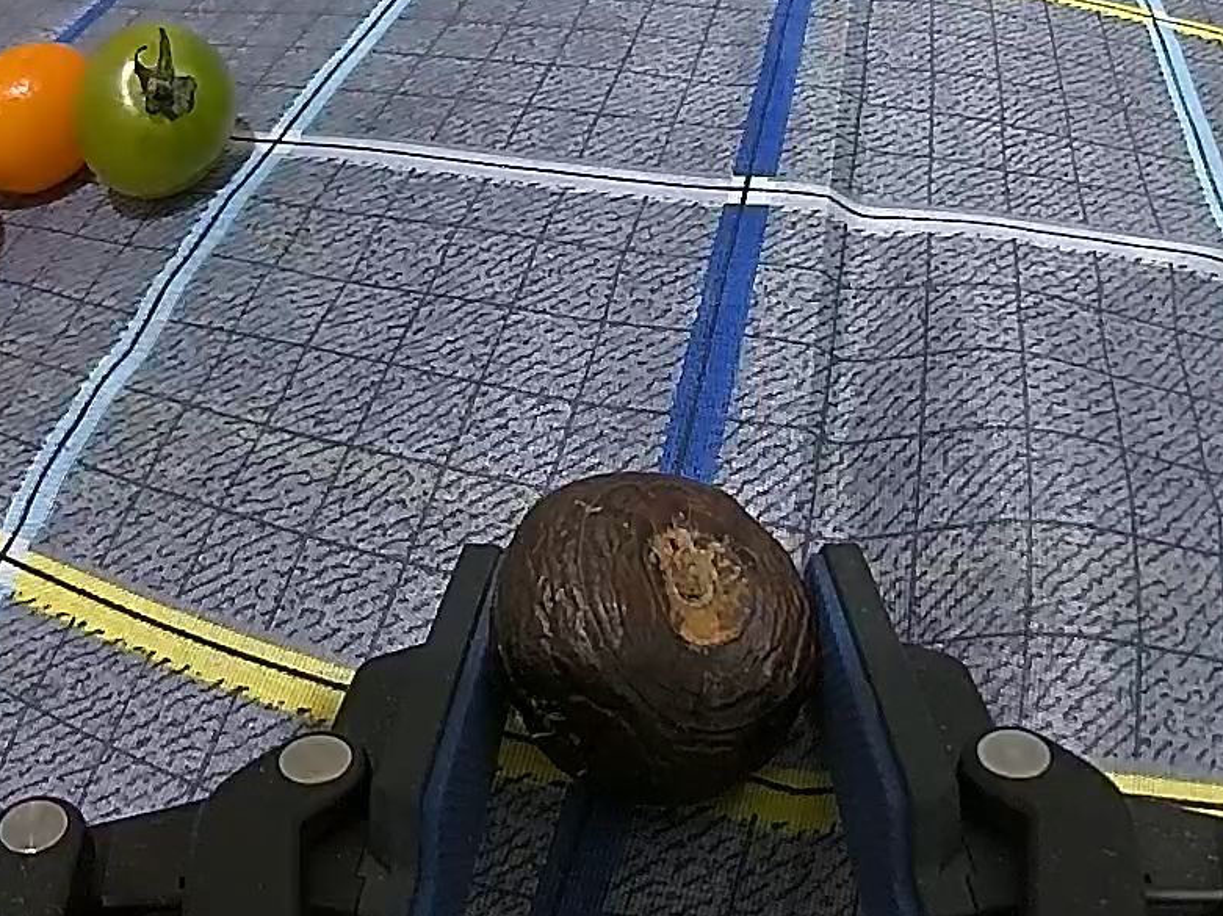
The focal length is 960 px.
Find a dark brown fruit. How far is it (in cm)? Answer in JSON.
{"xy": [656, 641], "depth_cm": 9.5}
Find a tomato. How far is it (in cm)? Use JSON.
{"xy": [152, 97], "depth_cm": 16.5}
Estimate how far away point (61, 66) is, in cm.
18.0
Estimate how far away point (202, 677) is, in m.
0.117
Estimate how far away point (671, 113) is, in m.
0.200
